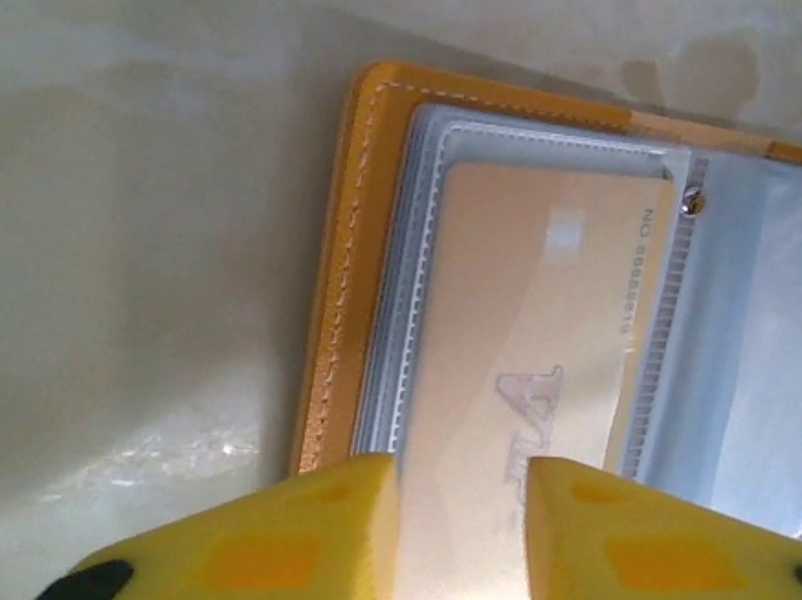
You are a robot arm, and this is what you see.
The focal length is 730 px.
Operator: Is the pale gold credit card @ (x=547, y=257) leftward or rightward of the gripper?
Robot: right
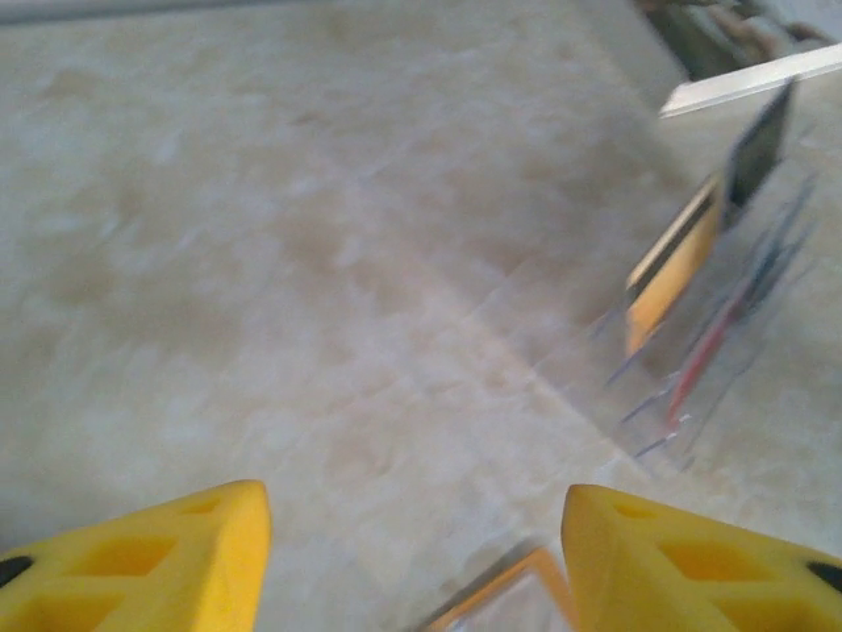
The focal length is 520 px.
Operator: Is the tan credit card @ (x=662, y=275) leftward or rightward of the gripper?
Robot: right
